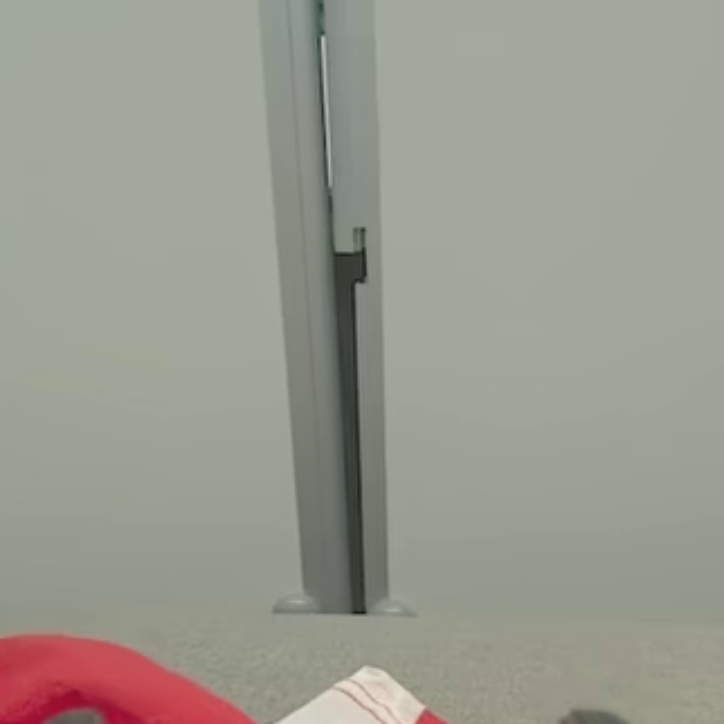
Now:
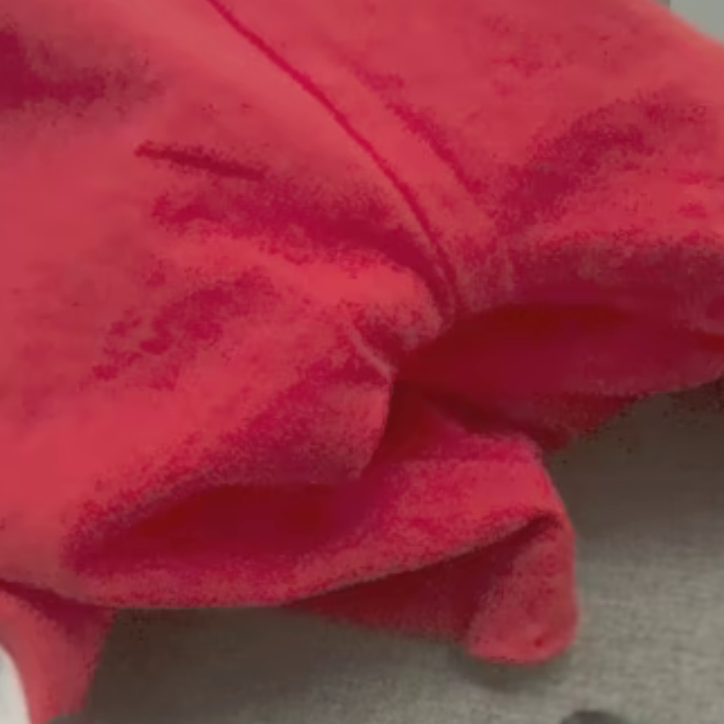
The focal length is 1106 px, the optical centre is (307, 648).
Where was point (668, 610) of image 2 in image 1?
out of view
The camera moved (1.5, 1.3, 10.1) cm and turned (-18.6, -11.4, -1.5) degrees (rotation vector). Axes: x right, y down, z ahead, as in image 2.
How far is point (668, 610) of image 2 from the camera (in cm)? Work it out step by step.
Same point in image 1: out of view, so can't triangulate
Depth ≈ 15.4 cm
